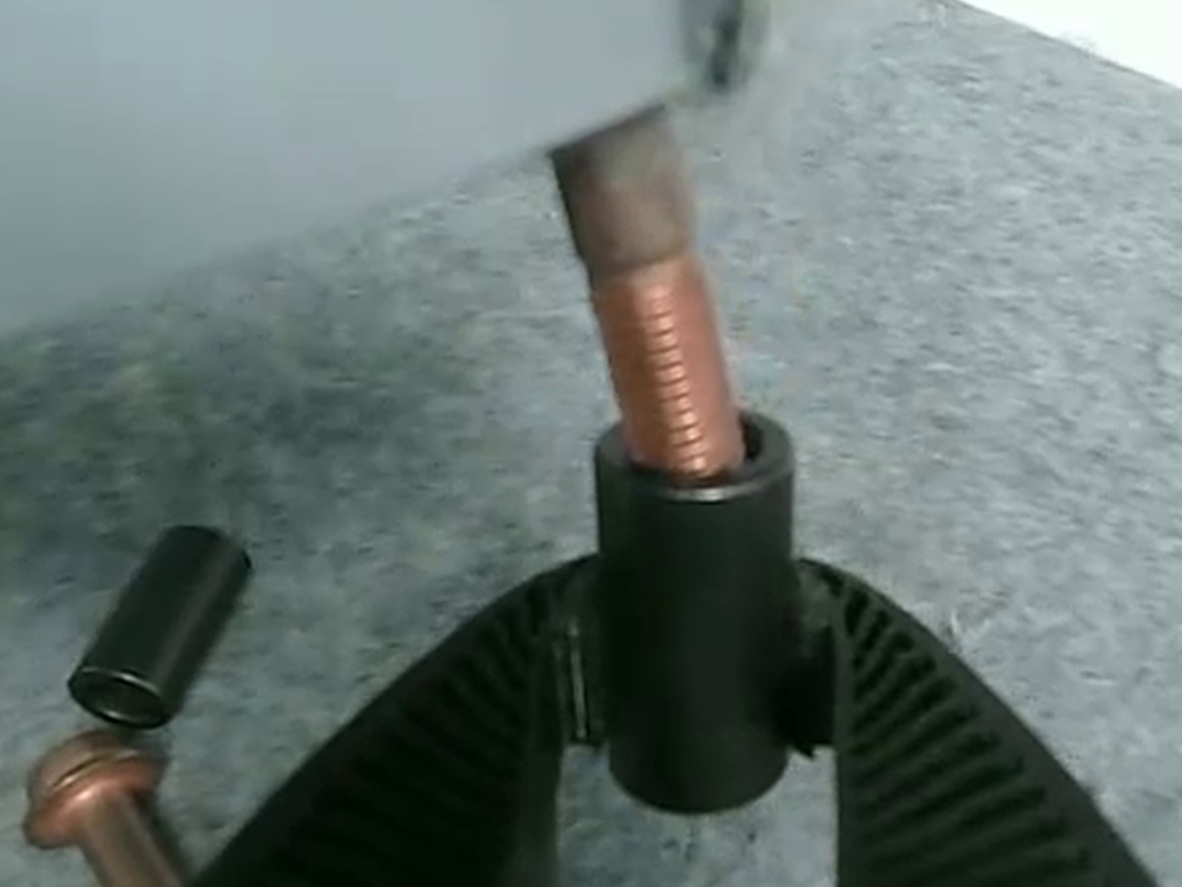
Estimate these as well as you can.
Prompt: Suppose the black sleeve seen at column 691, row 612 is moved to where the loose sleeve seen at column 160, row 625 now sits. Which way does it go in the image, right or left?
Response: left

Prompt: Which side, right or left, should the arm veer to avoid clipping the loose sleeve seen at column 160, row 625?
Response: right

